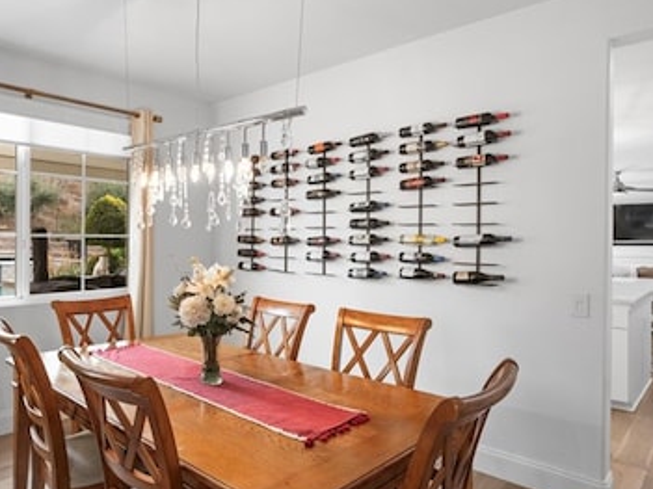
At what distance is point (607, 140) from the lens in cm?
264

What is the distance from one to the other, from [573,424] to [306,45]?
2776 mm

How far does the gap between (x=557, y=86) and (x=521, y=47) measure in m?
0.32

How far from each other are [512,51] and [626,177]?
8.02m

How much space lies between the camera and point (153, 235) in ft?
13.2

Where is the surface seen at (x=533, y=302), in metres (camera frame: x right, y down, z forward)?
(1.13, 0.32, 2.87)

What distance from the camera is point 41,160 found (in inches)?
141

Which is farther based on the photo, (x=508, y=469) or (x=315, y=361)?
(x=315, y=361)

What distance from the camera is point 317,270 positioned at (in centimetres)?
388

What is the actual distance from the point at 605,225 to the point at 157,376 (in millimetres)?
2314

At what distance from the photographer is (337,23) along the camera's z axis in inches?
120

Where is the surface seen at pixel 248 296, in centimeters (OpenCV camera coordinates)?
(-72, 47, 440)

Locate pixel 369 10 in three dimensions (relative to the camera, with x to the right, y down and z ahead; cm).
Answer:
(23, -133, 289)

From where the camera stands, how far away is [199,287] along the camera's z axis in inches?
81.4

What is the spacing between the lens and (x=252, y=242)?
4.31 m

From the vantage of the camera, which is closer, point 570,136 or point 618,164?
point 570,136

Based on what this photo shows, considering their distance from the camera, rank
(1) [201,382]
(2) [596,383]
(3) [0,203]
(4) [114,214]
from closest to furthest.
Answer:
(1) [201,382] → (2) [596,383] → (3) [0,203] → (4) [114,214]

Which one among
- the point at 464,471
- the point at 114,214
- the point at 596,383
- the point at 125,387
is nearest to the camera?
the point at 125,387

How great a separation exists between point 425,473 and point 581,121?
7.24 feet

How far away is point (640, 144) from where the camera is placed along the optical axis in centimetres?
655

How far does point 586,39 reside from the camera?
2.71m

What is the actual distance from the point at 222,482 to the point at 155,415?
250 millimetres

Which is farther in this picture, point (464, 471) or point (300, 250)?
point (300, 250)
